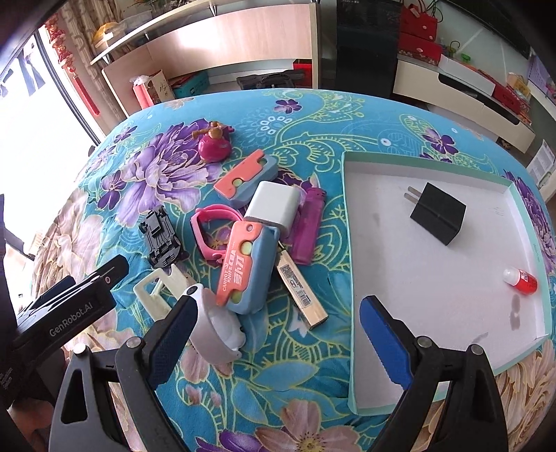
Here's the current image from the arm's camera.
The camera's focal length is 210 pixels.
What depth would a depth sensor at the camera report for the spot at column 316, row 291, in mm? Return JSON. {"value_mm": 171}
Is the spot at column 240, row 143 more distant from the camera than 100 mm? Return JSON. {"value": true}
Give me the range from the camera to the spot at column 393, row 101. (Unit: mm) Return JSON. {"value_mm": 284}
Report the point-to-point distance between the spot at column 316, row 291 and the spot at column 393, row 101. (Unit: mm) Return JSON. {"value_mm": 363}
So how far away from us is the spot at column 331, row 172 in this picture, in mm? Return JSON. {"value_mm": 228}
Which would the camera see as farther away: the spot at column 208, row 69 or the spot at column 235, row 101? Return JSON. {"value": "spot at column 208, row 69"}
